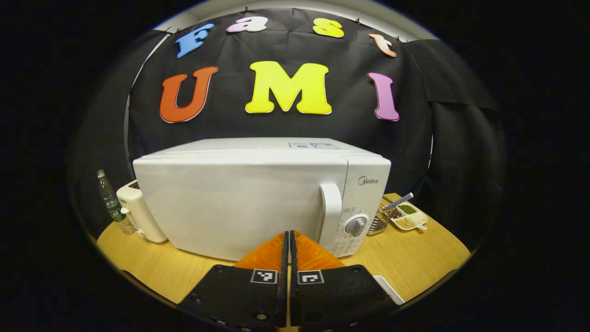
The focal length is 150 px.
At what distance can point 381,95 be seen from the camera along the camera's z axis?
517 mm

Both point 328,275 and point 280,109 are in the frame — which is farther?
point 280,109

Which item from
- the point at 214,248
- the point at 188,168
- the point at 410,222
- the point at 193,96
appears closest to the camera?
the point at 188,168

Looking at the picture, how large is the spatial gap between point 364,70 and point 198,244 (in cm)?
92.0

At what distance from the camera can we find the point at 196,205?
0.535 ft

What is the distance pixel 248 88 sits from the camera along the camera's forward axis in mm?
487

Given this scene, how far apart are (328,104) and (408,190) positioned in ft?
2.229

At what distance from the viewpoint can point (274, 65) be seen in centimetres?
47.6

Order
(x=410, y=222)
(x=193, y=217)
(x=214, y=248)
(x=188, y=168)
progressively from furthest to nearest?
(x=410, y=222) → (x=214, y=248) → (x=193, y=217) → (x=188, y=168)

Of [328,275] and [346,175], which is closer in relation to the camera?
[328,275]

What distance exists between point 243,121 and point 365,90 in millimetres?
549

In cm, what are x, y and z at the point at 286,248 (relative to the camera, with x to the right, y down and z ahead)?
(-0.6, 7.8, 10.8)

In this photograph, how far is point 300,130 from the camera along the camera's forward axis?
0.549 meters

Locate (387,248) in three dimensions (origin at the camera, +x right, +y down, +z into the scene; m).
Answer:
(0.229, 0.221, 0.252)

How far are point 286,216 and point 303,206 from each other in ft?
0.086

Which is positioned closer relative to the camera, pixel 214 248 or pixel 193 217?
pixel 193 217

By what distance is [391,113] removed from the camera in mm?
539

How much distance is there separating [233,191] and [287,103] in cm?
48.2

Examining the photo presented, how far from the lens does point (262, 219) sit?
0.177 metres

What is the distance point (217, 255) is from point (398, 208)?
1.768 ft

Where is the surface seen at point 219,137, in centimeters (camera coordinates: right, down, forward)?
(-28.4, -13.3, 50.8)

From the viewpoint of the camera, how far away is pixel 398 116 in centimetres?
54.8

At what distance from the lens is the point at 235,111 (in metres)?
0.499
